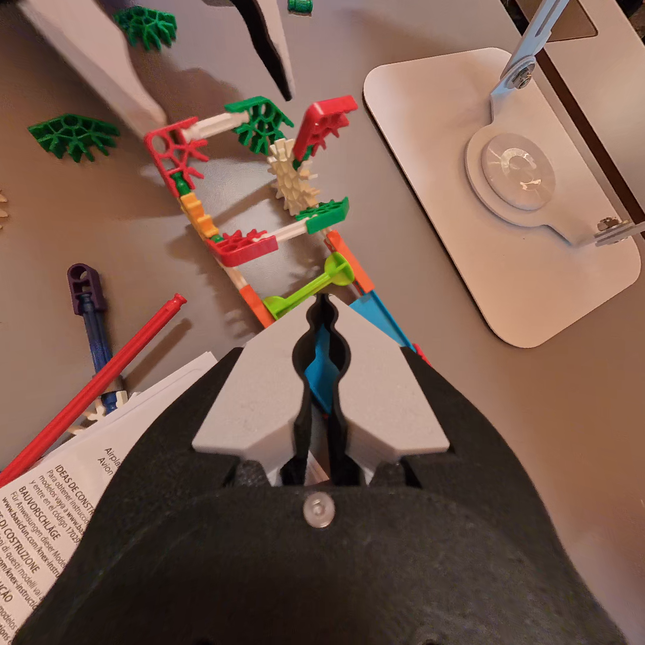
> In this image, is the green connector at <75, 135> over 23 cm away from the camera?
no
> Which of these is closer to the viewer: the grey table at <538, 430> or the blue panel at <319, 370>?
Of the grey table at <538, 430> and the blue panel at <319, 370>, the camera is closer to the blue panel.
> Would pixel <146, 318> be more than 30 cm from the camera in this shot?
no
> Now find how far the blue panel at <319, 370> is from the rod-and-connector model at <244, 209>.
The real-world distance between the rod-and-connector model at <244, 209> and the blue panel at <319, 370> is approximately 10.1 cm.
